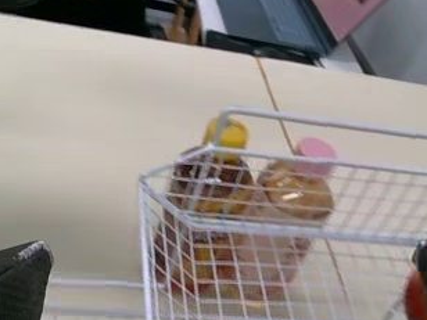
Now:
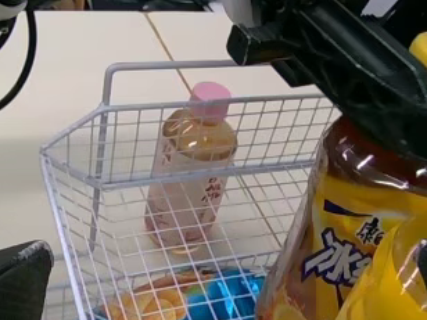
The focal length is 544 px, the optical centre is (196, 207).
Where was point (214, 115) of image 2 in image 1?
[317, 175]
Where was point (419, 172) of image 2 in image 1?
out of view
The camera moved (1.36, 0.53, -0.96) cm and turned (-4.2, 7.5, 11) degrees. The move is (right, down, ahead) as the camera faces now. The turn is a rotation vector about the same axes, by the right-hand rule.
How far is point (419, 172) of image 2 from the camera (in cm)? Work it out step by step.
In image 1: out of view, so can't triangulate
Depth ≈ 16.7 cm
